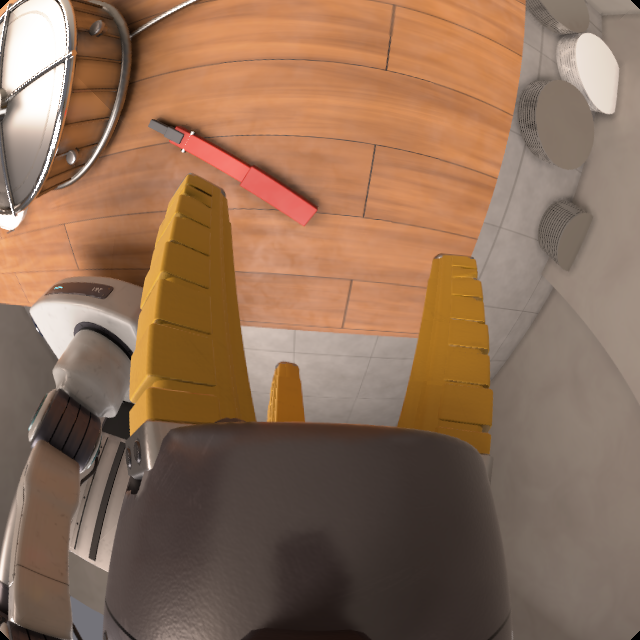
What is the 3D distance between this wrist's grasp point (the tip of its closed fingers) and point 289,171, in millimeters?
305

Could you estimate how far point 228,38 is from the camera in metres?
0.210

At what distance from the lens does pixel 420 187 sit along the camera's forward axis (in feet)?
1.205

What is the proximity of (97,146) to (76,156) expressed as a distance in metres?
0.079

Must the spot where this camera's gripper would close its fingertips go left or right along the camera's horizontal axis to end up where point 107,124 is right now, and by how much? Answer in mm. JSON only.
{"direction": "left", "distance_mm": 331}

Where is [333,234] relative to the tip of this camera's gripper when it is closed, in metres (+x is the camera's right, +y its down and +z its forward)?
(0.025, -0.123, 0.292)

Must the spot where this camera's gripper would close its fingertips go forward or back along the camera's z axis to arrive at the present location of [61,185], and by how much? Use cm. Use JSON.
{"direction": "forward", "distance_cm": 15.4}

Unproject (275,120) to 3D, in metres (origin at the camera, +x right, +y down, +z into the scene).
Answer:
(-0.063, -0.282, 0.305)

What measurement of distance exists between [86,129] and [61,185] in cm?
17.0

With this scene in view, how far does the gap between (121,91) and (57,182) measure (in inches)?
7.20

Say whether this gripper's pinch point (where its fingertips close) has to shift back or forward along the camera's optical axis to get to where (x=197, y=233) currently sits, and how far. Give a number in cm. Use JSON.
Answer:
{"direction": "back", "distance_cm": 6.4}

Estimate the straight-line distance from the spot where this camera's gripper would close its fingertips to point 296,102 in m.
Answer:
0.325

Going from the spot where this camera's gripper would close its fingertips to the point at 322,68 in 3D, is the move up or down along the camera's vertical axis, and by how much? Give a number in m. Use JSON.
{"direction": "up", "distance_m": 0.325}

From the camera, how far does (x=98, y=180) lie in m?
0.328

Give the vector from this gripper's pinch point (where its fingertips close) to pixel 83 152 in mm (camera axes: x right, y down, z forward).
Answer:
(-367, -244, 109)

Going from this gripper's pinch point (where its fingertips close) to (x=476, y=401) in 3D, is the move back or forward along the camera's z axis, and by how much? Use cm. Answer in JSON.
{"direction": "back", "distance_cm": 7.4}

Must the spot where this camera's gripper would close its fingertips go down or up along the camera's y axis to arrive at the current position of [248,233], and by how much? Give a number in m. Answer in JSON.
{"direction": "up", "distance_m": 0.127}

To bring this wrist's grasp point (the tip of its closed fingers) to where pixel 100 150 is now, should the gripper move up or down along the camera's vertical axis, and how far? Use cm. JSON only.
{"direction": "up", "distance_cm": 26.1}

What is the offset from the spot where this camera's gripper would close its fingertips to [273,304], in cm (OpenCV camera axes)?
(-8.9, -1.3, 38.7)

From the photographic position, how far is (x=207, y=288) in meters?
0.064
